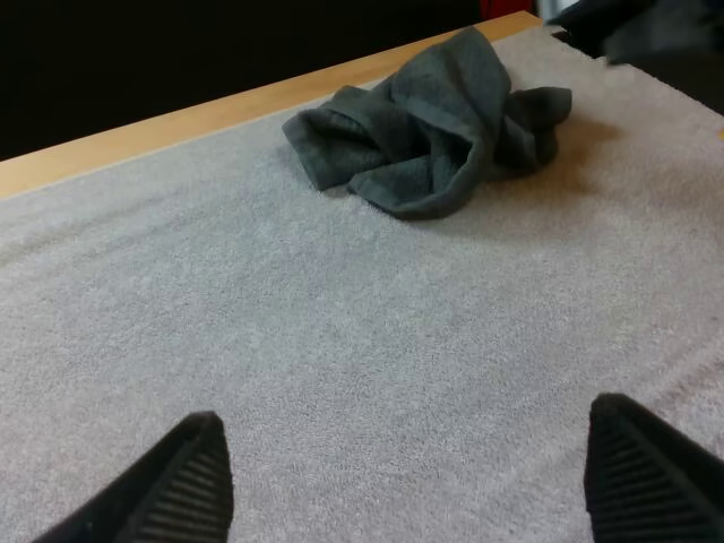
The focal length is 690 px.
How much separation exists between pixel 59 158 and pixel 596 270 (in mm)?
474

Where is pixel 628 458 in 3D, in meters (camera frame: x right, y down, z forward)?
(0.033, 0.023, 0.091)

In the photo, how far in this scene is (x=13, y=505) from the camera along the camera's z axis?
0.39 m

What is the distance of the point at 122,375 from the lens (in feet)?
1.49

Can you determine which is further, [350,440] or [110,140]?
[110,140]

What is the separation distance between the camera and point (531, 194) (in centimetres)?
60.2

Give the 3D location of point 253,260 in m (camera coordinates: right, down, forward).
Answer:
(-0.094, -0.018, 0.534)

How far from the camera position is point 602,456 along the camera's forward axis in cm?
9.9

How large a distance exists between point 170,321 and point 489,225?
264 millimetres

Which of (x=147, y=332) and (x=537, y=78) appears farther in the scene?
(x=537, y=78)

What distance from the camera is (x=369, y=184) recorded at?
58.0 cm

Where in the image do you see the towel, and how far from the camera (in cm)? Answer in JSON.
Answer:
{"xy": [436, 126], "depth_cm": 55.7}

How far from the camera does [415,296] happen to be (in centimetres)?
51.2

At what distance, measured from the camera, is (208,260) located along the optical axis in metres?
0.53

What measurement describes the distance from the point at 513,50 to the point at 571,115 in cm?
14.6

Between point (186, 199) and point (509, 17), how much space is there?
499 millimetres

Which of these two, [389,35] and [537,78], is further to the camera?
[389,35]

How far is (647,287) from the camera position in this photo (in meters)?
0.52
